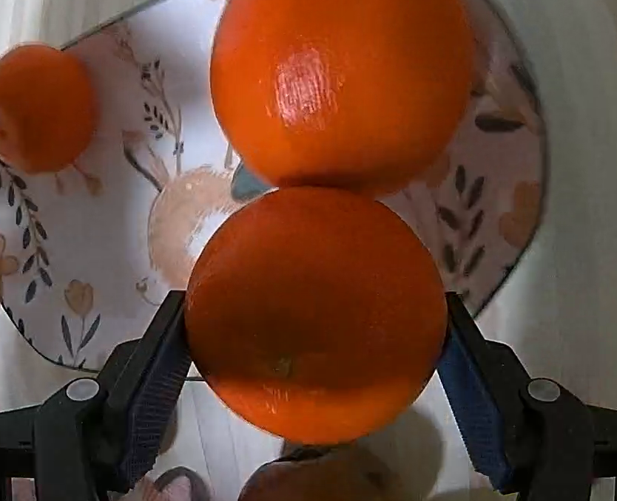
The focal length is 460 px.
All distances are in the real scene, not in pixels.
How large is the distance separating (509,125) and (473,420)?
3.66 inches

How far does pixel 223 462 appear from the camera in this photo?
0.662 ft

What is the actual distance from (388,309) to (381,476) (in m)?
0.10

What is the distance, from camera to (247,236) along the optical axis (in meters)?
0.10

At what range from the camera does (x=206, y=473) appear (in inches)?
8.11

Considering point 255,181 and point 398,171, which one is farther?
point 255,181

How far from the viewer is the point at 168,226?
19.3 centimetres

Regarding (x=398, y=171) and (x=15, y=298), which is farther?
(x=15, y=298)

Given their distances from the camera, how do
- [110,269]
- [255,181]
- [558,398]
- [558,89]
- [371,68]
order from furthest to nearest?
1. [110,269]
2. [255,181]
3. [558,89]
4. [371,68]
5. [558,398]

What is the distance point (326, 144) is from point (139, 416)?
0.234 feet

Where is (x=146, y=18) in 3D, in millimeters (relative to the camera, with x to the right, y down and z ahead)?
(-72, -99, 172)

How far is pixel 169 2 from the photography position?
0.17 meters

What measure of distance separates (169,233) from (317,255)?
4.69 inches

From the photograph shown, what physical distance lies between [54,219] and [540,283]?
0.23m

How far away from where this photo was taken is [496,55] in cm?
12.7

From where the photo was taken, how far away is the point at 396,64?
95mm

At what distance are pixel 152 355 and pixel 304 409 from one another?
0.111ft

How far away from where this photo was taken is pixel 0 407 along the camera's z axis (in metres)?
0.27

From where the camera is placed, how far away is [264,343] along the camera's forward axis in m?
0.09

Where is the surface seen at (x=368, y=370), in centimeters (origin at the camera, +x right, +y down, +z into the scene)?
(1.2, 2.5, 9.1)

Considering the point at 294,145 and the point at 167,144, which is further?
the point at 167,144

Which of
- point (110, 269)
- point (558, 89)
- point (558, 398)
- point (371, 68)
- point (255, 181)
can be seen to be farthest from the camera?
point (110, 269)

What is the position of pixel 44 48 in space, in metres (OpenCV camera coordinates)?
(-0.119, -0.085, 0.164)
